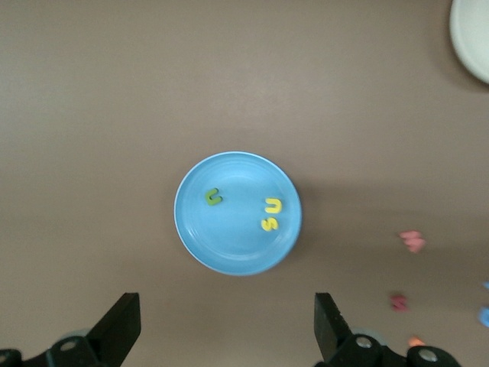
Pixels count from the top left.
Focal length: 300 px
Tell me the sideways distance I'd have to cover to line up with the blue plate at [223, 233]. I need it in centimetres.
left 2.9 cm

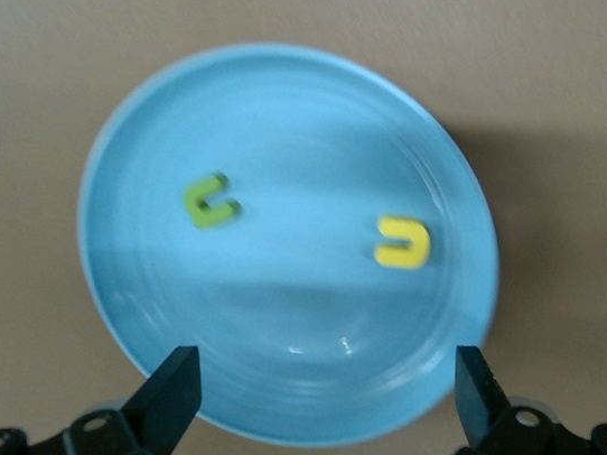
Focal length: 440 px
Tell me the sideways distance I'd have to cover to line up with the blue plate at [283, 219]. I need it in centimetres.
left 2.5 cm

